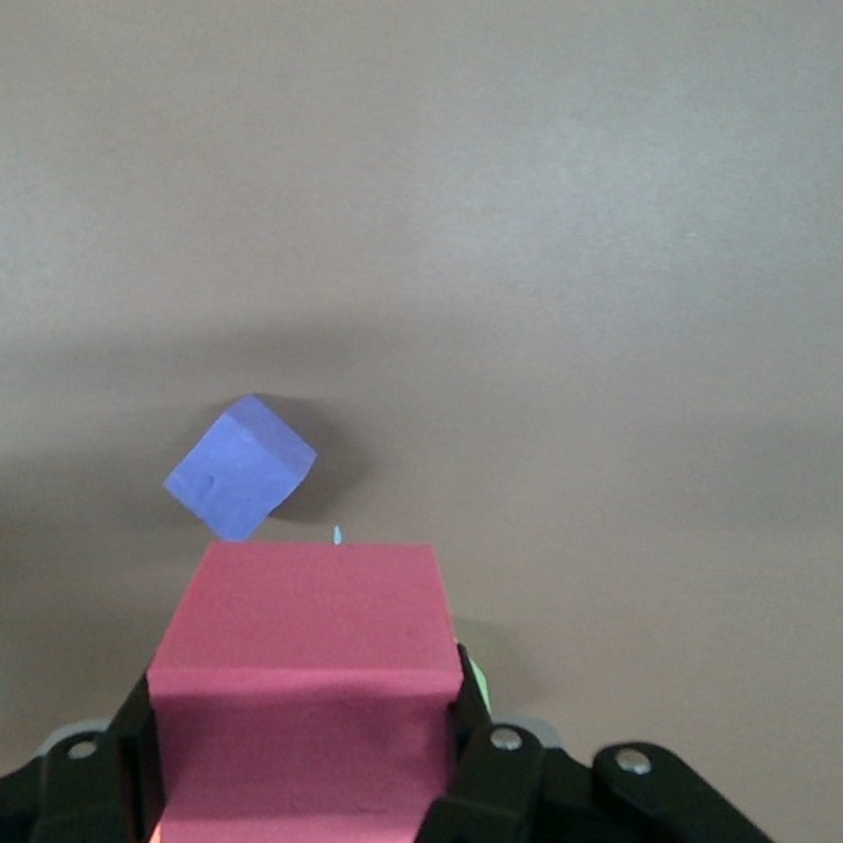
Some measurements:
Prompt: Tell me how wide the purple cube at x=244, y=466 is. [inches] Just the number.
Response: 2.9

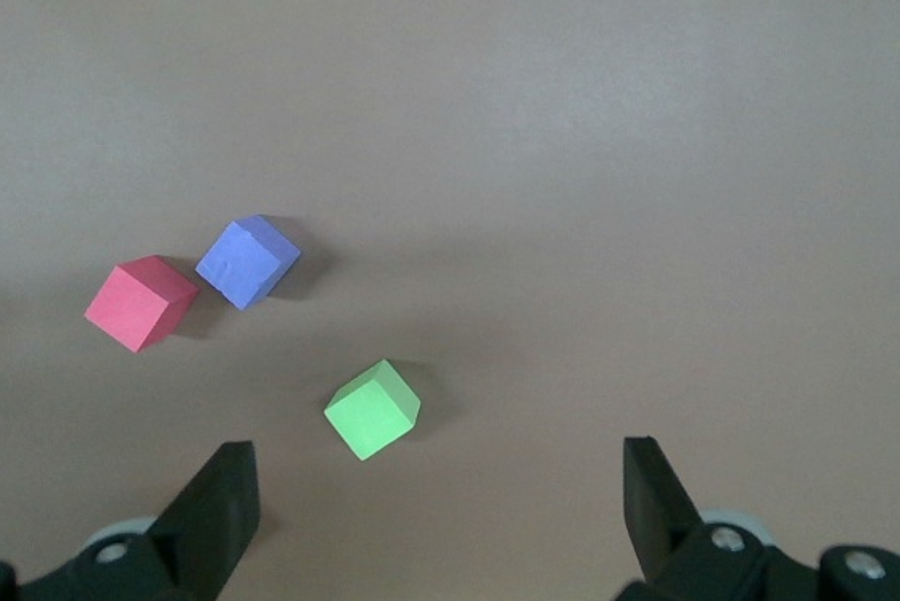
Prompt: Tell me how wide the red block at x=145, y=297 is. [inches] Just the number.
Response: 3.1

